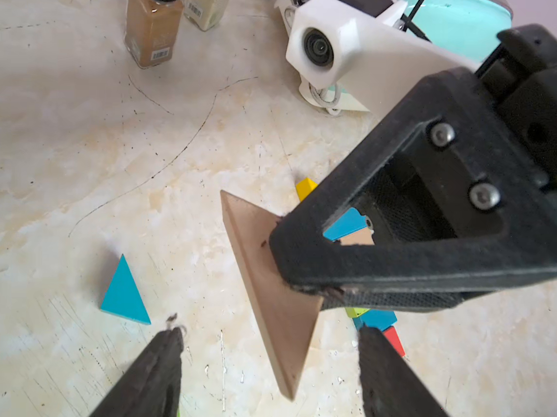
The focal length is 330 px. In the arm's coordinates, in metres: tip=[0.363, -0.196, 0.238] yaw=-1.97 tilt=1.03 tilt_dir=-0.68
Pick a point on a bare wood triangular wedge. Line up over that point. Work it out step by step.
Bare wood triangular wedge: at (274, 288)
Where the gripper would land: (263, 348)
Offset right in the image ≈ -0.003 m
Offset up in the image ≈ 0.014 m
Image right, in the arm's axes = (cos(yaw), sin(yaw)) = (cos(-1.97), sin(-1.97)) = (-0.389, -0.921)
Image up, in the arm's axes = (-sin(yaw), cos(yaw)) = (0.921, -0.389)
Move = offset right × image right + offset up × image up = -0.003 × (-0.389, -0.921) + 0.014 × (0.921, -0.389) = (0.014, -0.003) m
New position = tip + move = (0.363, -0.196) + (0.014, -0.003) = (0.377, -0.199) m
Distance to move = √(0.014² + (-0.003)²) = 0.014 m
Lined up to begin with (within 0.02 m)? 0.014 < 0.02, so yes
